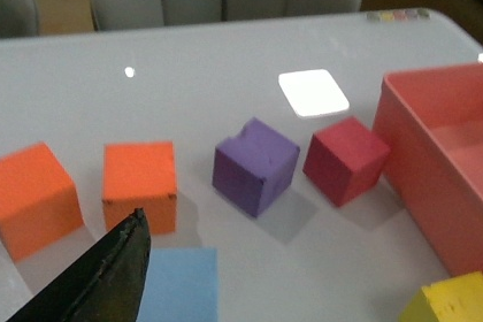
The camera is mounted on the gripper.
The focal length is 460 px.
Query: Whether the block at pixel <25, 189> is to the gripper's right.
a) No
b) Yes
Result: a)
Query: Align with the purple cube at pixel <255, 160>: left or right?
a) right
b) left
Result: b)
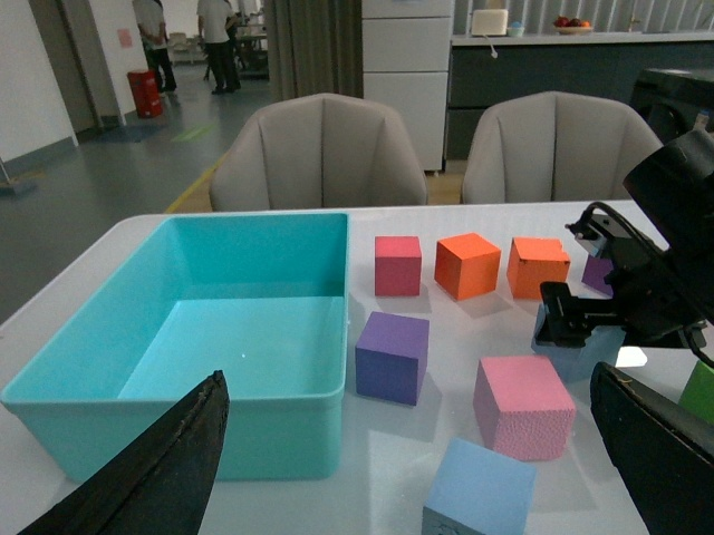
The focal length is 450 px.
Query: Whether the green block is to the gripper's right.
a) Yes
b) No
Result: a)
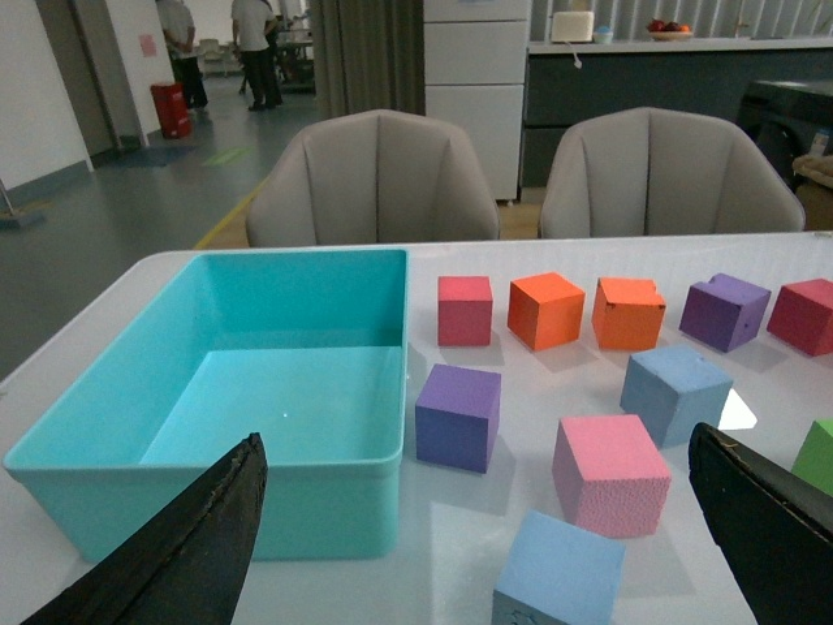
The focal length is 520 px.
Query: Whether the green block is to the gripper's right.
a) No
b) Yes
Result: b)
